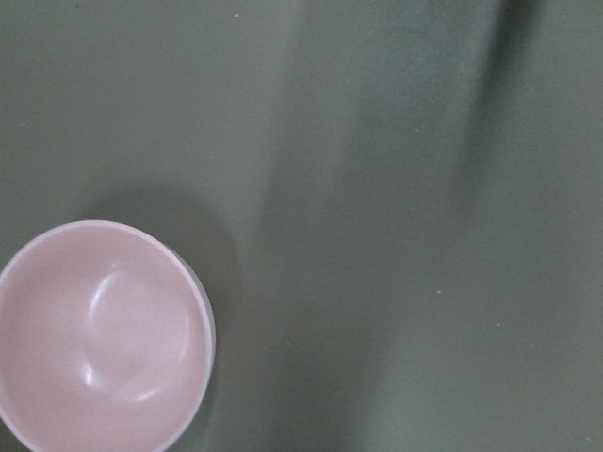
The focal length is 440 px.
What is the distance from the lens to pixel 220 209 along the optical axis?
0.909ft

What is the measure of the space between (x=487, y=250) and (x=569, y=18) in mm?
145

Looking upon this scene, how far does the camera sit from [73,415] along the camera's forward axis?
0.252 m

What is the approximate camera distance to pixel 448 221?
0.854 feet

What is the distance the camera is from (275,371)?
0.269 meters

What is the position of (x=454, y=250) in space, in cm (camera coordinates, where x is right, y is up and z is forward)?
(9.0, -1.5, 25.9)

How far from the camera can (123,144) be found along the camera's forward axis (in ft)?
0.938

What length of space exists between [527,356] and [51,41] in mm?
364

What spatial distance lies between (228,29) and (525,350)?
26.8 centimetres

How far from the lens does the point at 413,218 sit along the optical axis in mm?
263

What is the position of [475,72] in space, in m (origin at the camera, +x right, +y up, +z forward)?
(0.103, 0.091, 0.261)

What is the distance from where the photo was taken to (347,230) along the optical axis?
0.877ft

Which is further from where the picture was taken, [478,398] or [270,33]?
[270,33]

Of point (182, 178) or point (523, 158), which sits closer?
point (523, 158)

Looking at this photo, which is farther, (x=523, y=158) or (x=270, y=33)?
(x=270, y=33)

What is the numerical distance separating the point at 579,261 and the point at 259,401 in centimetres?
20.7

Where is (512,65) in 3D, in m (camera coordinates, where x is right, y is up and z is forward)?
(0.124, 0.095, 0.259)

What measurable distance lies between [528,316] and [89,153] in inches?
11.51

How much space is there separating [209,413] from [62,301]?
0.113 m

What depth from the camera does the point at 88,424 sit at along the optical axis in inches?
9.90

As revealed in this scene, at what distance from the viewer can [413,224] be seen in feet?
0.862
